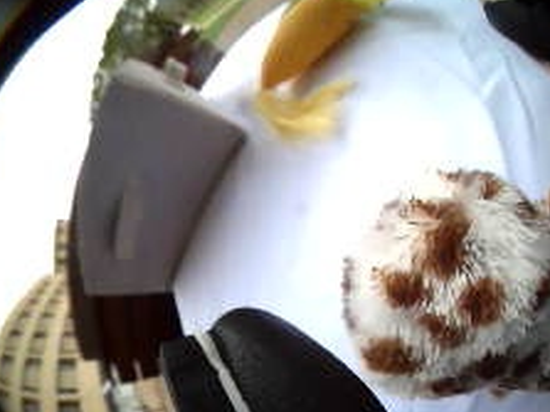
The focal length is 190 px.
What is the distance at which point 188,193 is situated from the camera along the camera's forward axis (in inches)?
8.22

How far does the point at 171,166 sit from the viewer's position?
17.5 cm

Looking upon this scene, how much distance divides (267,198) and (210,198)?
93mm

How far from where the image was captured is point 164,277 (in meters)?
0.255

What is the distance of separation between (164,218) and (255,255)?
0.124 metres

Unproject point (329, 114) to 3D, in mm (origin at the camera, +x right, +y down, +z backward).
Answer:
(37, -64, -125)

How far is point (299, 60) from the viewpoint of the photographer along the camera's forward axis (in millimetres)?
143

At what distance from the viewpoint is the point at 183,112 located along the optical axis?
15.1 cm

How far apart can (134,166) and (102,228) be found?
74 mm

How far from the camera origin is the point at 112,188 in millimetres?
141

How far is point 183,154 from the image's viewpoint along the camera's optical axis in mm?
177

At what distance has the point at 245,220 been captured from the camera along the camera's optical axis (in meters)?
0.174

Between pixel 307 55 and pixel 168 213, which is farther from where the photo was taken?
pixel 168 213

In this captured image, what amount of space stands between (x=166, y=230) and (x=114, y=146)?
12.1cm

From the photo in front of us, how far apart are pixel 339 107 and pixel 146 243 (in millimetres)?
244

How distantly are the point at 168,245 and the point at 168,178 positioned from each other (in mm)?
100

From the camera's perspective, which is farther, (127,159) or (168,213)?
(168,213)

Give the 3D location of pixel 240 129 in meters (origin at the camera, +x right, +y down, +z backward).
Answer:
(-0.038, -0.085, -0.203)

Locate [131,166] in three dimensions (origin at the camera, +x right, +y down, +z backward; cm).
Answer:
(-12.7, -3.8, -14.5)

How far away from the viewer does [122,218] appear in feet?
0.527
